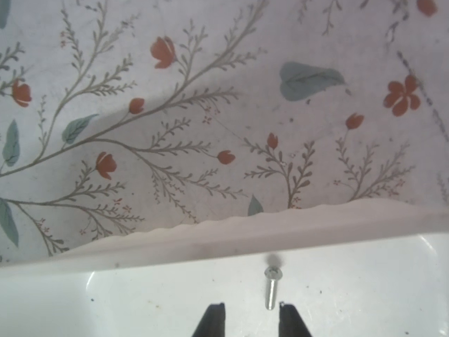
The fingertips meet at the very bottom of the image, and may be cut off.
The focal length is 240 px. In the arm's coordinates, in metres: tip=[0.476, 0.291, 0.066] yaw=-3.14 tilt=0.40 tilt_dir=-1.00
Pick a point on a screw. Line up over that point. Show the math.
Screw: at (273, 273)
Spot straight below the gripper: (267, 271)
Error right in the image ≈ 0.003 m
Error up in the image ≈ -0.001 m
Image right, in the arm's axes = (cos(yaw), sin(yaw)) = (cos(-3.14), sin(-3.14)) = (-1.000, -0.002)
Image up, in the arm's axes = (-sin(yaw), cos(yaw)) = (0.002, -1.000)
Move = error right × image right + error up × image up = 0.003 × (-1.000, -0.002) + (-0.001) × (0.002, -1.000) = (-0.003, 0.001) m
Target = tip + move = (0.476, 0.291) + (-0.003, 0.001) = (0.473, 0.292) m
Distance to move = √((-0.003)² + 0.001²) = 0.003 m
Already lined up (within 0.02 m)? 0.003 < 0.02, so yes
